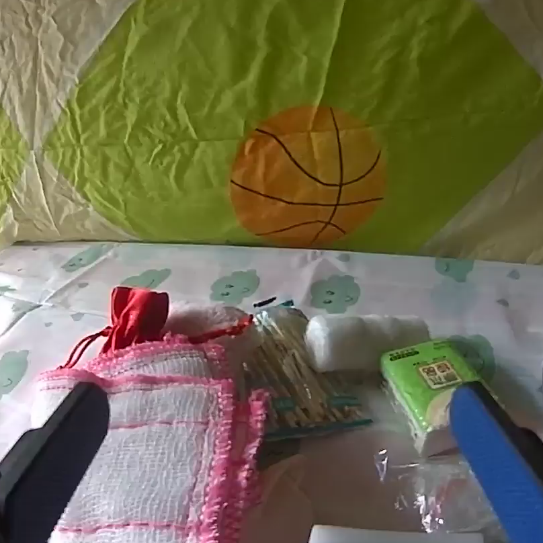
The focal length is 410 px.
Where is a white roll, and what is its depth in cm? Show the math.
Location: (336, 341)
Opposite edges: (367, 315), (367, 369)
Apparent size = 369 - 315 = 54 px
True size ≈ 3.3 cm
Depth = focal length × true size / apparent size = 410 × 3.3 / 54 = 25.1 cm
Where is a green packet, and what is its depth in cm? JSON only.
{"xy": [422, 373], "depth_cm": 21.4}
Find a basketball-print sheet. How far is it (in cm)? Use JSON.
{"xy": [500, 34], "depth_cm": 26.6}
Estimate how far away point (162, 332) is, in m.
0.229
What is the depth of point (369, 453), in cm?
19.7
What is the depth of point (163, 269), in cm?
42.1
